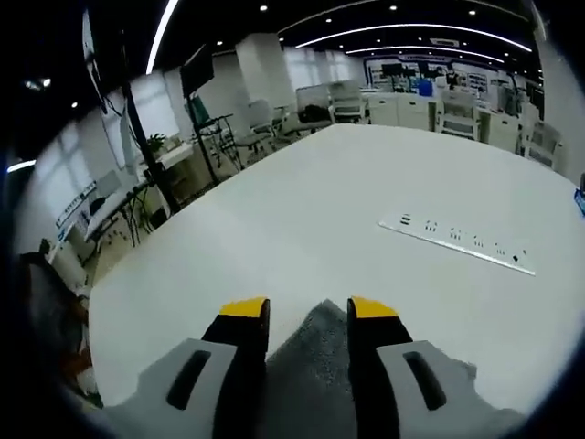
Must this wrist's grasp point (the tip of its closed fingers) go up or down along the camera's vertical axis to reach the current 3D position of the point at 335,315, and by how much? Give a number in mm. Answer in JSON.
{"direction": "down", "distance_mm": 54}

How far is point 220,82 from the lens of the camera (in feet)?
11.146

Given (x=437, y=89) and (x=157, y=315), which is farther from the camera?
(x=437, y=89)

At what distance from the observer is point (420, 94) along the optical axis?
6.868 feet

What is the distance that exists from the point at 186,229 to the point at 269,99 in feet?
12.882

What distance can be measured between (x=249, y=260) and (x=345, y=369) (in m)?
0.202

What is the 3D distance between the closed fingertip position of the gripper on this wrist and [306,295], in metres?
0.097

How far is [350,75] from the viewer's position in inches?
208.06

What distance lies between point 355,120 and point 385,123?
423 mm

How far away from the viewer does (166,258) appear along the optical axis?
0.319 m

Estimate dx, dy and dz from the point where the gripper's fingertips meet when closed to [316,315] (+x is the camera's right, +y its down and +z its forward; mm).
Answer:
(4, 55, 64)

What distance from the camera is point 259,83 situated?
3.254m

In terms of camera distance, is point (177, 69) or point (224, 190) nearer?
point (224, 190)

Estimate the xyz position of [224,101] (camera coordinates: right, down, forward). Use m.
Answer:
(-1.776, -2.577, 3.615)

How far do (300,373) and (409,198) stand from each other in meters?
0.324

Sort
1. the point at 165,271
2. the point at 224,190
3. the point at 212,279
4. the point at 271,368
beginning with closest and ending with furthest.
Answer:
the point at 271,368 → the point at 212,279 → the point at 165,271 → the point at 224,190

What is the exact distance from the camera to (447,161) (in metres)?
0.403

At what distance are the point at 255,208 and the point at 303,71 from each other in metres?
5.607

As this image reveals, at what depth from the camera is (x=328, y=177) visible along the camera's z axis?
43.6 centimetres

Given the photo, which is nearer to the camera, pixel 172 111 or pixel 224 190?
pixel 224 190

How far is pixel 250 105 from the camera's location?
279.8 centimetres

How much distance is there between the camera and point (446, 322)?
139mm

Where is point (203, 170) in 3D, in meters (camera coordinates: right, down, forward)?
(-1.428, -0.629, 2.492)

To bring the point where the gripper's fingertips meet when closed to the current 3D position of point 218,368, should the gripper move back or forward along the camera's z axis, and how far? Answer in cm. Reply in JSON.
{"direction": "back", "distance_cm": 7.9}

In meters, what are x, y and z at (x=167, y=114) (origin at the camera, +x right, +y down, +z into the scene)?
(-2.853, -2.107, 2.965)

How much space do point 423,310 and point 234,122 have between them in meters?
4.702

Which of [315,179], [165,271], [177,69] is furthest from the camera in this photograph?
[177,69]
